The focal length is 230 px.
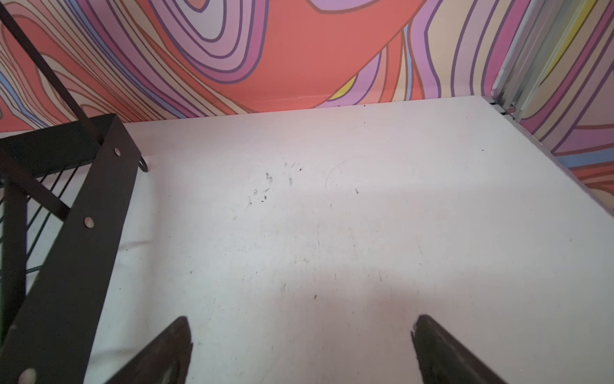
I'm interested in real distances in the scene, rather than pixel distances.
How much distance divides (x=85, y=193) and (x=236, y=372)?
0.542ft

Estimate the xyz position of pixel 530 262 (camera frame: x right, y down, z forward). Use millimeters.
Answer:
(167, 49, 180)

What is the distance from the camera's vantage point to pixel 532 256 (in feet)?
0.601

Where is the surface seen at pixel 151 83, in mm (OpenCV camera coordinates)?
(-270, -176, 399)

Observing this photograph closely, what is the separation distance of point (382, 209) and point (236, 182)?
162 mm

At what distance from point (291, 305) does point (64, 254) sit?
0.149 m

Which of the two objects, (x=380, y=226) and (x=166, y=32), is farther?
(x=166, y=32)

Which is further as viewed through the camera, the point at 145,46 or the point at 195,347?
the point at 145,46

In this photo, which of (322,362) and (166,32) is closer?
(322,362)

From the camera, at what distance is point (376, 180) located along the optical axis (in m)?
0.254

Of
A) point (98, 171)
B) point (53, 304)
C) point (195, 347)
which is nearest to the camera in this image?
point (53, 304)

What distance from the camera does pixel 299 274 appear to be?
187mm

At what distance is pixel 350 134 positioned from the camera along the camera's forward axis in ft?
1.043

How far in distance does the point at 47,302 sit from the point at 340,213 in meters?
0.205

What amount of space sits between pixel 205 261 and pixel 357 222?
140mm

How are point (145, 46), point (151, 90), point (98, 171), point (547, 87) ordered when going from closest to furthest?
point (98, 171)
point (547, 87)
point (145, 46)
point (151, 90)

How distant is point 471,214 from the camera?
214 mm

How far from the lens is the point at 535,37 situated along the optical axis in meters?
0.324

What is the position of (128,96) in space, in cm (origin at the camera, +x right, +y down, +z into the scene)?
(-32.1, -16.1, 41.2)

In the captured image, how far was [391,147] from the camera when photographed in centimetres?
29.0

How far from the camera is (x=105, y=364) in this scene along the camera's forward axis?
152mm

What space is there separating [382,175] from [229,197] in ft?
0.550

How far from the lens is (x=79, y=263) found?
5.87 inches
